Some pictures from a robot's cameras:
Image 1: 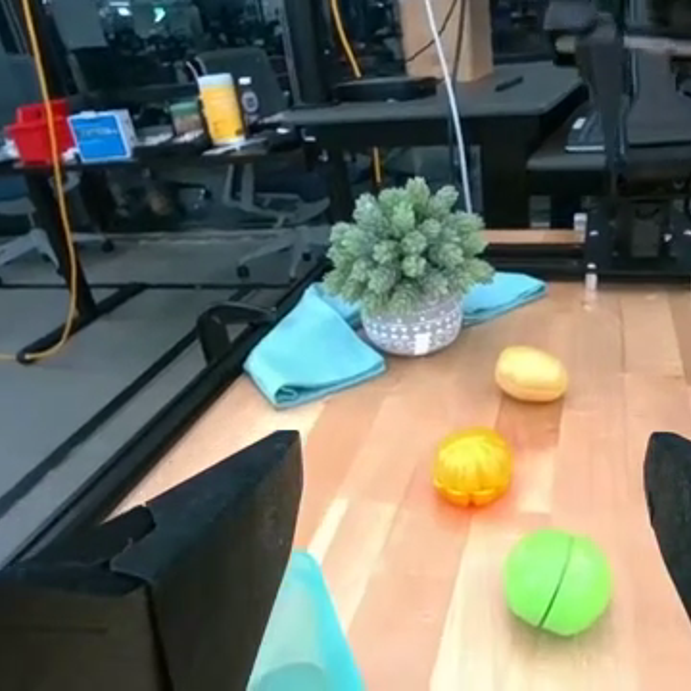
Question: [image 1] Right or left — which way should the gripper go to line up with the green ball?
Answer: Right

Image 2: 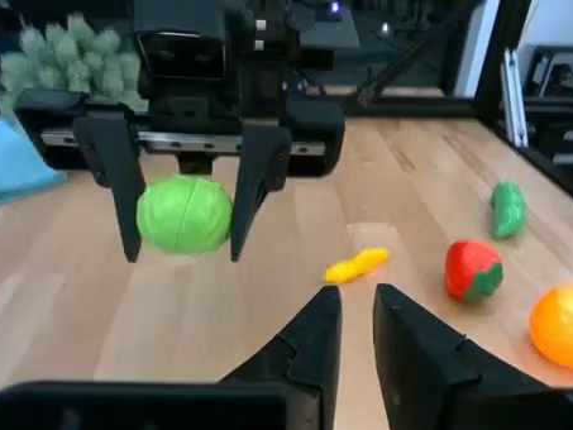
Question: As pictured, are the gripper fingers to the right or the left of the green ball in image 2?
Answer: Right

